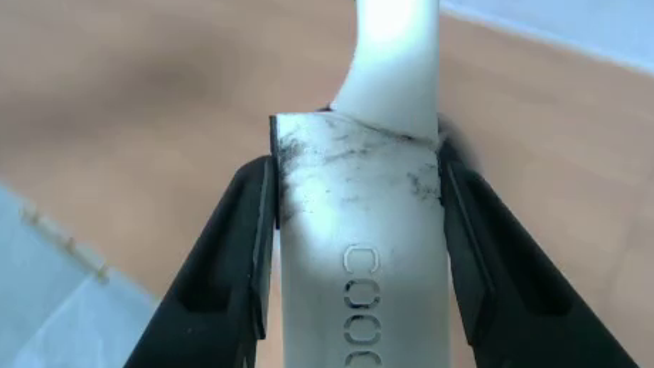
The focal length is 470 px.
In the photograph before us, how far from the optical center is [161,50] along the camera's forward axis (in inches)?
30.20

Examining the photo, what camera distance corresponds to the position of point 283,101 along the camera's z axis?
665 mm

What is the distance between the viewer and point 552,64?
2.125 ft

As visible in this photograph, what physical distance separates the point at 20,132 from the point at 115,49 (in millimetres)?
208

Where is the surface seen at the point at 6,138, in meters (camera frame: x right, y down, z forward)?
(-0.475, -0.067, 0.681)

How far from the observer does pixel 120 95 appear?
711mm

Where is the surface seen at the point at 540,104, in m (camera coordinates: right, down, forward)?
(0.283, -0.106, 0.619)

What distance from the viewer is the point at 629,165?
1.820ft

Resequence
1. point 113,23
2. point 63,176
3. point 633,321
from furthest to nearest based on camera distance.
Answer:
point 113,23 → point 63,176 → point 633,321

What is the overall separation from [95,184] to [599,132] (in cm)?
65.0

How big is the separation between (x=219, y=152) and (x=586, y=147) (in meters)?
0.465

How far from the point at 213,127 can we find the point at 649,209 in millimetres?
546

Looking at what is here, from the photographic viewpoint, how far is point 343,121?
0.136 metres

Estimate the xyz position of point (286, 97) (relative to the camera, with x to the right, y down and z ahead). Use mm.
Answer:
(-59, -124, 668)

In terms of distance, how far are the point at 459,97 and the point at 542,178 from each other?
16.2cm

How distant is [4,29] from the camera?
0.853m

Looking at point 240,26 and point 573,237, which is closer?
point 573,237

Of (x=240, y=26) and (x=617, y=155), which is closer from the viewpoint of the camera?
(x=617, y=155)

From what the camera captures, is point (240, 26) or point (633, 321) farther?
point (240, 26)

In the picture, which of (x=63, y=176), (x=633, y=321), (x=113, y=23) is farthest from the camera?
(x=113, y=23)

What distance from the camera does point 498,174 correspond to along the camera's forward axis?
0.559m

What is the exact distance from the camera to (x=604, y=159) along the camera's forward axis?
0.561 metres

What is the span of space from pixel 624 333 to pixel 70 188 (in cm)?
66.0
